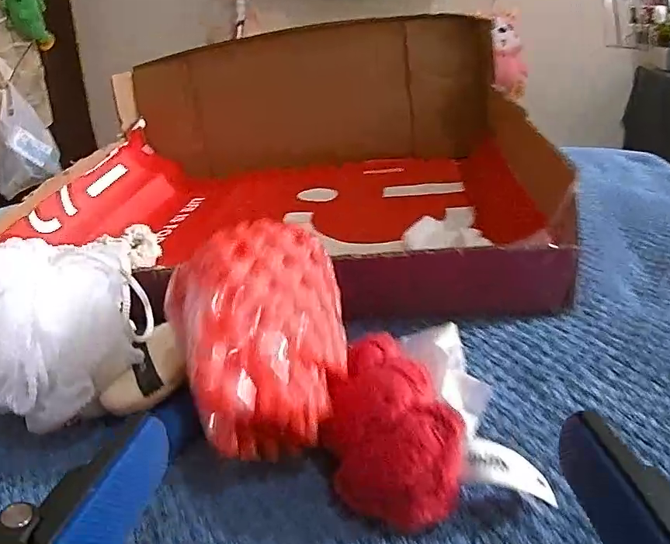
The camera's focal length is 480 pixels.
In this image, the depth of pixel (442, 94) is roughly 40.4 centimeters.
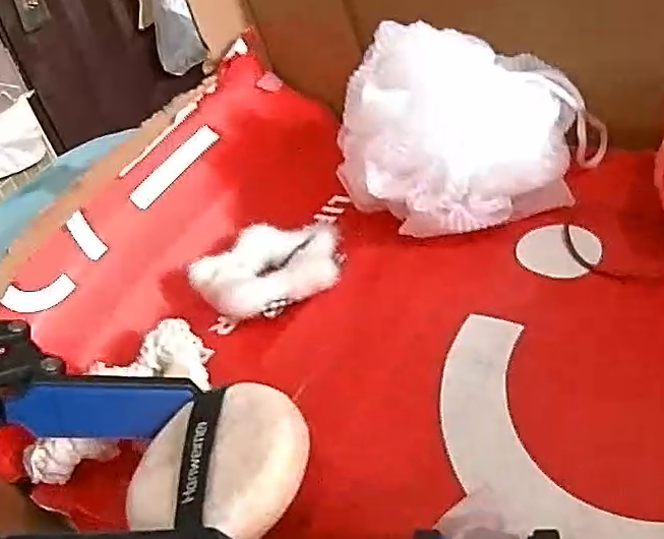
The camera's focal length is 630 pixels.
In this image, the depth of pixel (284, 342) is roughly 23.0 centimeters.
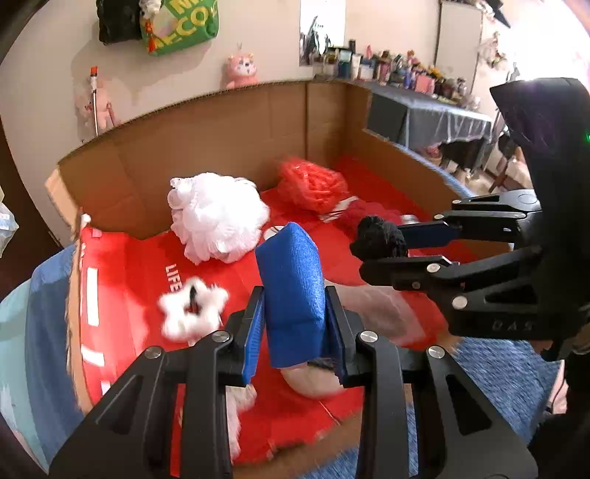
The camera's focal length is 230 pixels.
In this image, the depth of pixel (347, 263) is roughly 21.6 centimeters.
